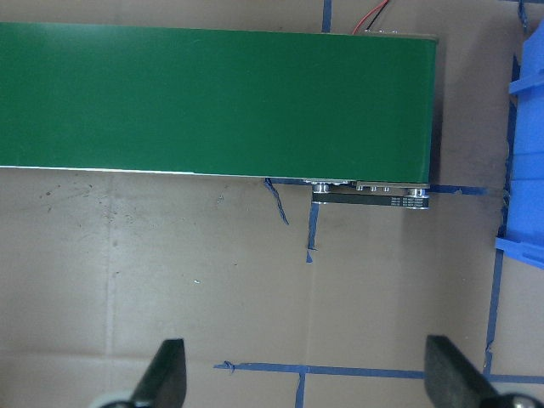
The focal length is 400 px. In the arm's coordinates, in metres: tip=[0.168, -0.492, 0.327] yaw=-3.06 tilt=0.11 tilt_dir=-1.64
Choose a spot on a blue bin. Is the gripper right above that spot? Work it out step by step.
Blue bin: pixel (522, 242)
Where the gripper would land: (280, 250)
Offset right in the picture ≈ 0.272 m
Offset up in the picture ≈ 0.009 m
Picture right, in the arm's axes = (cos(yaw), sin(yaw)) = (cos(-3.06), sin(-3.06)) = (-0.997, -0.082)
Picture up, in the arm's axes = (-sin(yaw), cos(yaw)) = (0.082, -0.997)
Move = offset right · picture right + offset up · picture up = 0.272 · (-0.997, -0.082) + 0.009 · (0.082, -0.997) = (-0.270, -0.031) m
New position = tip + move = (0.168, -0.492) + (-0.270, -0.031) = (-0.102, -0.523) m
Distance to move = √((-0.270)² + (-0.031)²) = 0.272 m
Lined up (within 0.02 m)? 0.272 ≥ 0.02, so no
